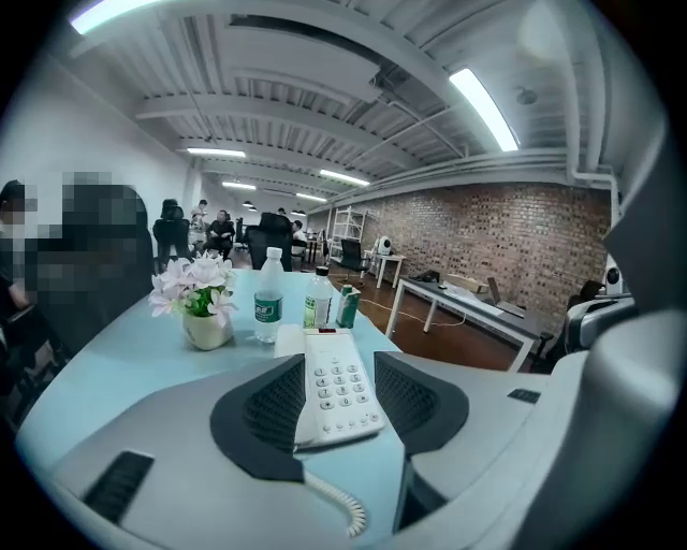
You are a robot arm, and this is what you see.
Which is closest to the camera between pixel column 238, row 203 and pixel column 418, row 145?
Answer: Pixel column 418, row 145
At what distance from the camera does pixel column 218, row 345 appear in feet?
Answer: 1.0 feet
What's the camera depth reading for pixel column 374, row 278 in feet?
Answer: 14.4 feet
How much farther than pixel column 215, row 304 is pixel column 286, row 239 from the camera in feet?
Answer: 4.0 feet
What's the distance to pixel column 463, row 256 from the camera position in feet?
Answer: 8.4 feet
